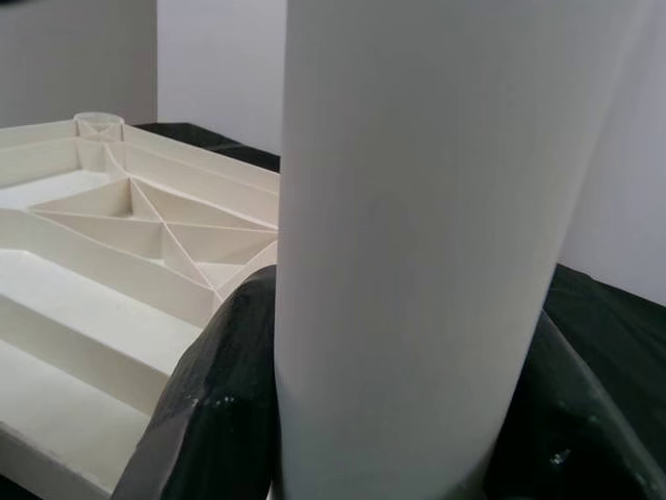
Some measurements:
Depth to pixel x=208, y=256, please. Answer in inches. 13.0 inches
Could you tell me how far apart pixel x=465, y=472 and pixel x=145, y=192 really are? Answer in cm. 37.4 centimetres
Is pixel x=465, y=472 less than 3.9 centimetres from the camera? No
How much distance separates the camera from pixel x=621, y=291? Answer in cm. 41.6 centimetres
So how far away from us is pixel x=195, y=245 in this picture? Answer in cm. 32.7 centimetres
